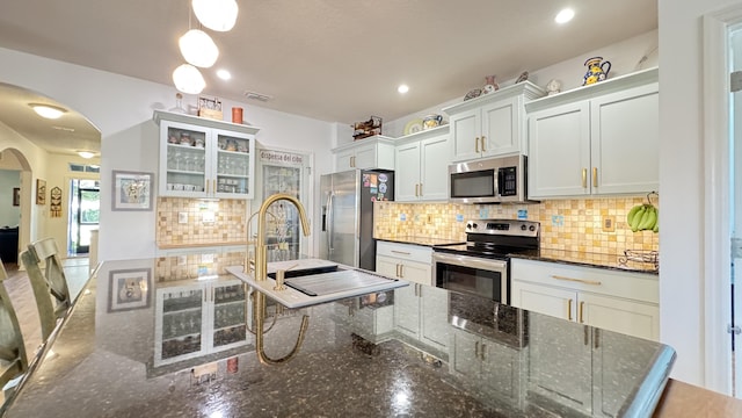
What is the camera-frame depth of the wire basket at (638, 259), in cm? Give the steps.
Opposite edges: (618, 257), (658, 262)
Actual size parallel to the image plane ≈ 27.2 cm
Apparent size = √((658 − 618)² + (262 − 257)²) = 40 px
Focal length ≈ 310 px
Distance from the camera = focal length × actual size / apparent size = 310 × 27.2 / 40 = 210.8 cm
